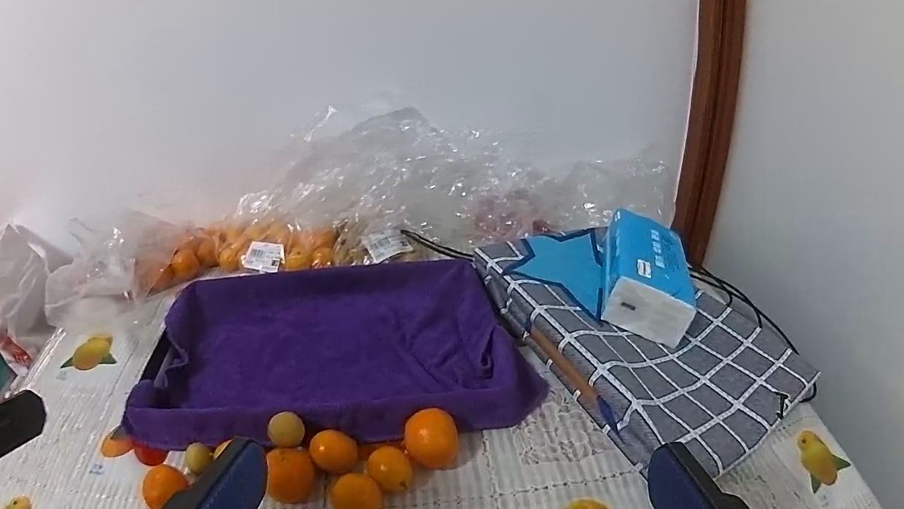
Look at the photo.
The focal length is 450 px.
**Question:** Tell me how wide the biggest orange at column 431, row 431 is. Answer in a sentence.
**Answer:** The biggest orange at column 431, row 431 is approximately 3.8 centimetres in width.

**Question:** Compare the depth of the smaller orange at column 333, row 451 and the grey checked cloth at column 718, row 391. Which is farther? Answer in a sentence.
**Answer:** Of the smaller orange at column 333, row 451 and the grey checked cloth at column 718, row 391, the one with the larger depth is the grey checked cloth.

